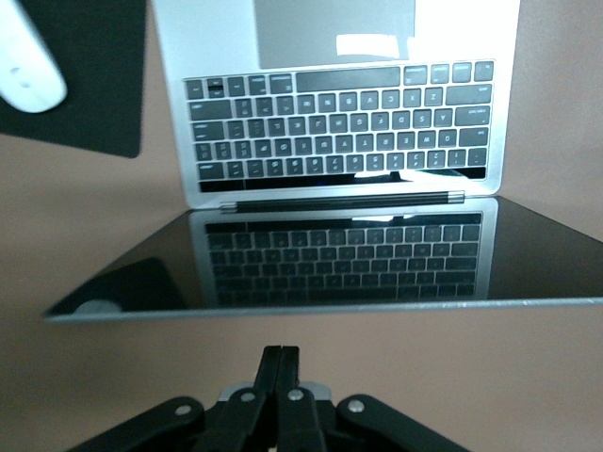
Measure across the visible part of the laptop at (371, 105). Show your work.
Actual size ~ 30.2 cm
Edges: (171, 105), (508, 105)
Size in the image = 508 - 171 = 337 px
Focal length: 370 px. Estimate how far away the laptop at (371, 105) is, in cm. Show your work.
Depth = focal length * actual size / size in the image = 370 * 30.2 / 337 = 33.2 cm
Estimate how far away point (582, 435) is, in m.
0.435
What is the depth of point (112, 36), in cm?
32.0
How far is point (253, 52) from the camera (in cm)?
31.4
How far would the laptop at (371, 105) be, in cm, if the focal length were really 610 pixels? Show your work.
Depth = focal length * actual size / size in the image = 610 * 30.2 / 337 = 54.7 cm
